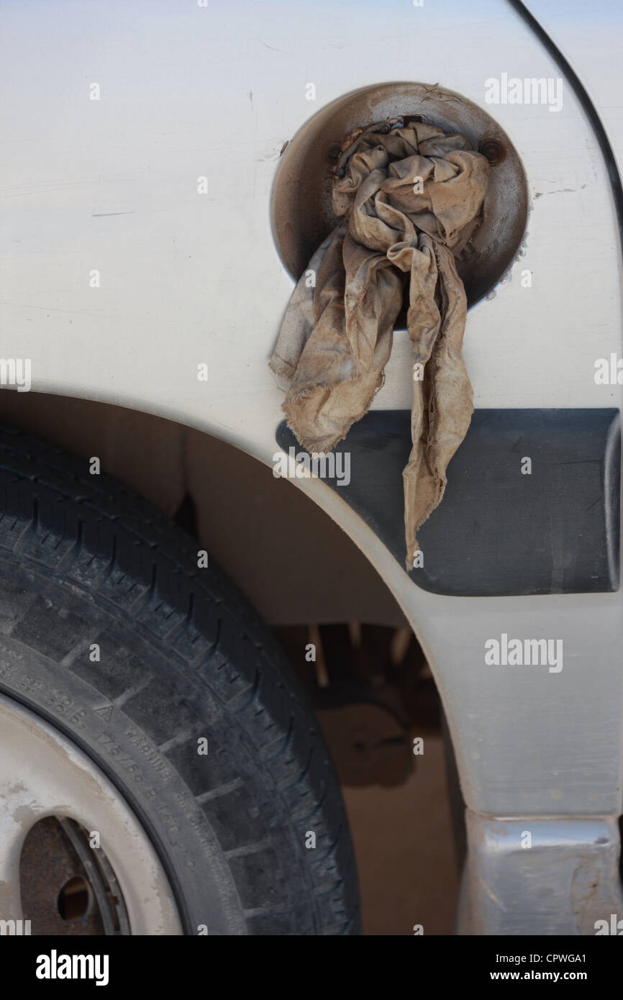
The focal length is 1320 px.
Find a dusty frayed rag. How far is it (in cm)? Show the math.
Location: (366, 296)
Edge pixels: (399, 119), (408, 566)
Apparent size = √((408 − 399)² + (566 − 119)²) = 447 px
Real size ≈ 30.0 cm
Depth = focal length × real size ÷ apparent size = 1320 × 30.0 ÷ 447 = 88.6 cm
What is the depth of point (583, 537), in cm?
92.0
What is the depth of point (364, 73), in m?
0.866
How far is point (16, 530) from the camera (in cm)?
98.3
